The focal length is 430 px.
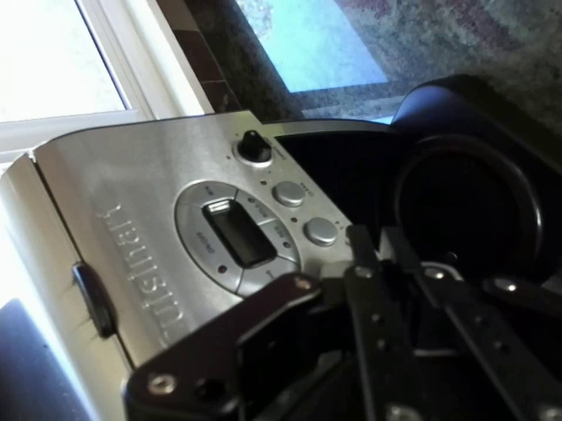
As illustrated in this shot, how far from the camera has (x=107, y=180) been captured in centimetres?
17.0

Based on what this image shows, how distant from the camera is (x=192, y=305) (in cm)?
14.3

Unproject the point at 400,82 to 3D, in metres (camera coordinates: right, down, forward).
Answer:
(0.120, -0.128, 0.425)

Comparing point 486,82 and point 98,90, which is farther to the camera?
point 98,90

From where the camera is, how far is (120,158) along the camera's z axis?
179 mm

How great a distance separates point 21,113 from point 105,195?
0.54 meters

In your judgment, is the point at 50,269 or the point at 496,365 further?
the point at 50,269

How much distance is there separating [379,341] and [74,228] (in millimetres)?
120

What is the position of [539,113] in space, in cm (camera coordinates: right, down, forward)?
(20.3, -7.6, 33.1)

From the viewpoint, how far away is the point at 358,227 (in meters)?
0.16

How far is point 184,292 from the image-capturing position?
0.15 m

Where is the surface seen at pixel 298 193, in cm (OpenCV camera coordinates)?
(0.8, -0.7, 18.9)

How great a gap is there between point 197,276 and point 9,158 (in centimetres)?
48.3

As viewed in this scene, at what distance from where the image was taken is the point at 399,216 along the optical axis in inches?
15.51

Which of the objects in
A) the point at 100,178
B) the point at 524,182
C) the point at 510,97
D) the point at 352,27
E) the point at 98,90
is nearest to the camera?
the point at 100,178

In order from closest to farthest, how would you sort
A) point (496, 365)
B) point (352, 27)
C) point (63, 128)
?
point (496, 365), point (352, 27), point (63, 128)

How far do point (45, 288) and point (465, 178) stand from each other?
0.973 ft

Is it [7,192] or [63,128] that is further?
[63,128]

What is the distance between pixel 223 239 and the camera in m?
0.16

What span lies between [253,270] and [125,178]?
0.210 ft

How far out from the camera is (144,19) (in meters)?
0.68

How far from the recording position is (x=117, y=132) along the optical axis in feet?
0.62
